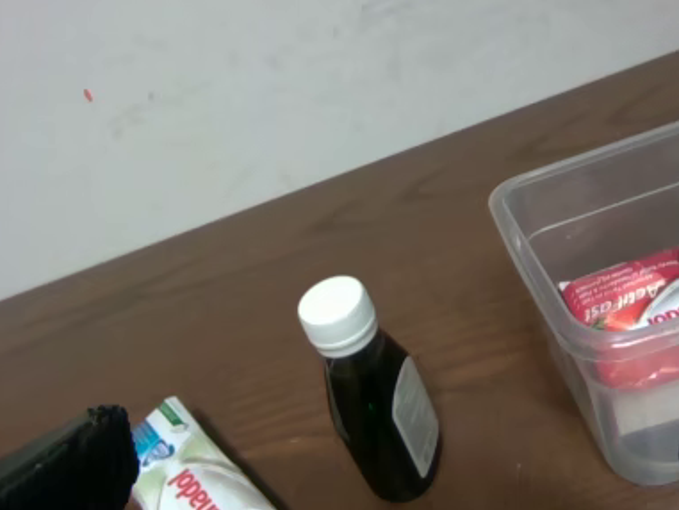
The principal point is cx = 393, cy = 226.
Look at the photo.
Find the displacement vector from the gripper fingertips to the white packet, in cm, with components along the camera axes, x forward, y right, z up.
(17.7, -8.8, -10.1)
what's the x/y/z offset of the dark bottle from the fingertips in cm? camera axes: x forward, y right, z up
(15.8, -0.4, -5.0)
